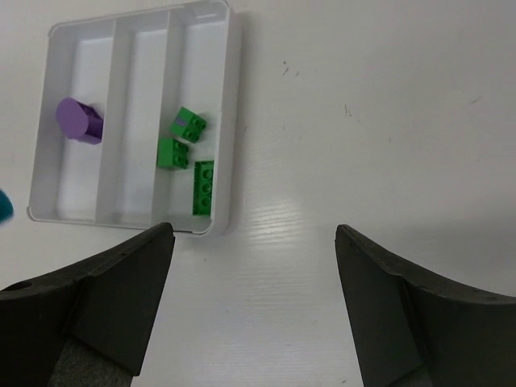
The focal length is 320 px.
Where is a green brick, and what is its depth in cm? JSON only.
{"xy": [203, 176], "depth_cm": 36.5}
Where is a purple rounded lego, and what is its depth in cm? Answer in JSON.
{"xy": [81, 124], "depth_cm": 39.9}
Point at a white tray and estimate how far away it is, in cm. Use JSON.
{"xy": [139, 66], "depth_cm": 42.0}
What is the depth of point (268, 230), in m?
0.352
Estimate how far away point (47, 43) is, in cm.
42.1
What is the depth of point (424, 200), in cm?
31.0
